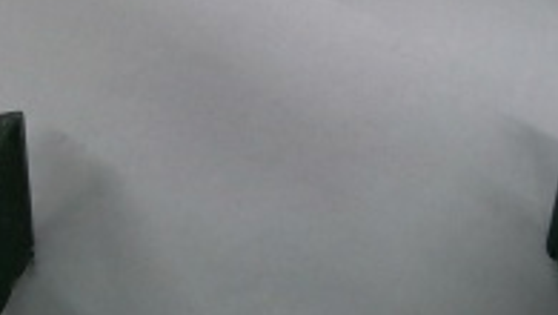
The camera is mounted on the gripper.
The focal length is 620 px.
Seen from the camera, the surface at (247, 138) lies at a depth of 10.9 cm.
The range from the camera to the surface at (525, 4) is 12.3 cm.
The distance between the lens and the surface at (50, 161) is 10.5 cm.
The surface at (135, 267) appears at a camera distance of 10.0 cm.
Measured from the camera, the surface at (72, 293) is 9.8 cm away.
